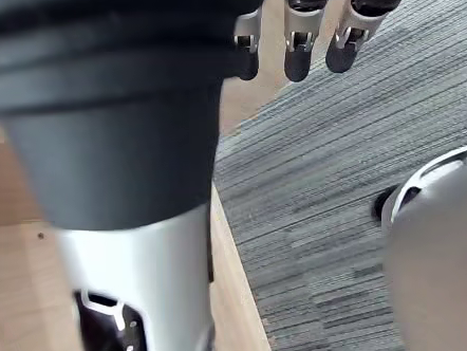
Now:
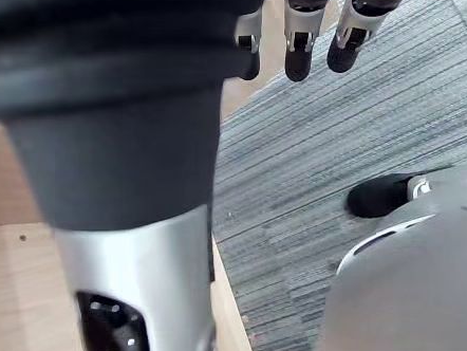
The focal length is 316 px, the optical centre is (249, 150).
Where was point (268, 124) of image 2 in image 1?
[291, 123]
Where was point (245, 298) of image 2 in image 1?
[265, 301]
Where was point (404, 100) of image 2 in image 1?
[440, 103]
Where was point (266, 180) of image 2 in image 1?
[289, 182]
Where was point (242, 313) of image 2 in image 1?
[262, 316]
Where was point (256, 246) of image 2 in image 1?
[277, 250]
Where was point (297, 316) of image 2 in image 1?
[319, 322]
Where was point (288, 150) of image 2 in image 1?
[313, 152]
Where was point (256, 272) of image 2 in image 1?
[277, 275]
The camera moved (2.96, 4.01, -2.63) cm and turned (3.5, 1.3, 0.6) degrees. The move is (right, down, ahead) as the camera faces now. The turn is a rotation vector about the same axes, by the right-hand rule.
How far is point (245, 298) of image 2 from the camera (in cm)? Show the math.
Same point in image 1: (265, 301)
Lens distortion: small
With the camera's turn undone = (265, 301) rotated by (-3.5, -1.3, -0.6) degrees = (260, 325)
Disparity in y = 325 - 298 = 27 px
Pixels from centre = 325 - 150 = 175 px
Depth = (focal length × move down - pixels from centre × move ahead) / disparity = (316 × 4.01 - 175 × (-2.63)) / 27 = (1267.16 - (-460.25)) / 27 = 1727.41 / 27 = 64.0 cm
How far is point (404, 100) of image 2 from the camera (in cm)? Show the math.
Same point in image 1: (440, 103)
Lens distortion: small
With the camera's turn undone = (440, 103) rotated by (-3.5, -1.3, -0.6) degrees = (429, 121)
Disparity in x = 429 - 404 = 25 px
Pixels from centre = 429 - 249 = 180 px
Depth = (focal length × move right - pixels from centre × move ahead) / disparity = (316 × 2.96 - 180 × (-2.63)) / 25 = (935.36 - (-473.4)) / 25 = 1408.76 / 25 = 56.4 cm
